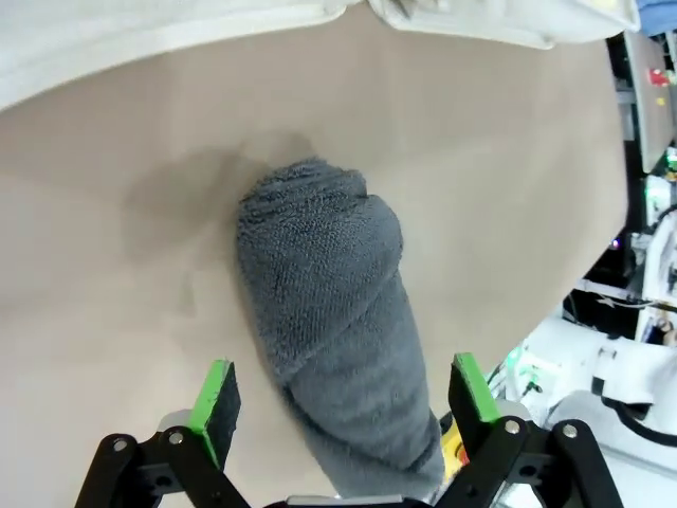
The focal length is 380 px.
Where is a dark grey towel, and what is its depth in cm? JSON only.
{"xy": [318, 240], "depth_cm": 14.6}
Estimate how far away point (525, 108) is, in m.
0.335
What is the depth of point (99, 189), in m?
0.153
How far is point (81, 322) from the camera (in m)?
0.154
